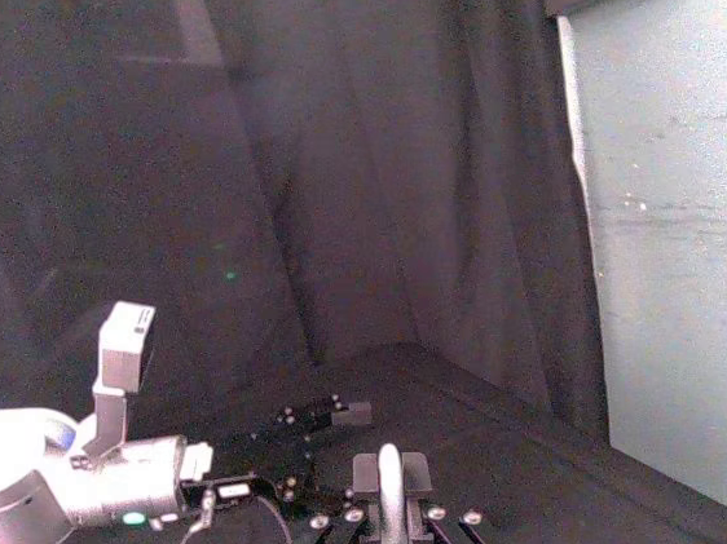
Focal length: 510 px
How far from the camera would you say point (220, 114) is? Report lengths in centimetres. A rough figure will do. Approximately 74 cm.
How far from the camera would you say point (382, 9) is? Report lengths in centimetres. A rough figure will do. Approximately 76 cm.
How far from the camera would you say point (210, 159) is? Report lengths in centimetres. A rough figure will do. Approximately 75 cm.
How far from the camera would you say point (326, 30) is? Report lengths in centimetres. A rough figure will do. Approximately 76 cm.
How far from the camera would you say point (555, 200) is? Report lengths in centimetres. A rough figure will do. Approximately 81 cm.
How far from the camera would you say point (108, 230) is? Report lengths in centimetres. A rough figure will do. Approximately 72 cm.
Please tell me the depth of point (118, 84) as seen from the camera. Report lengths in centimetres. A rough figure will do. Approximately 69 cm.
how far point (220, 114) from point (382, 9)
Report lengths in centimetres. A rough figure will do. Approximately 29 cm.
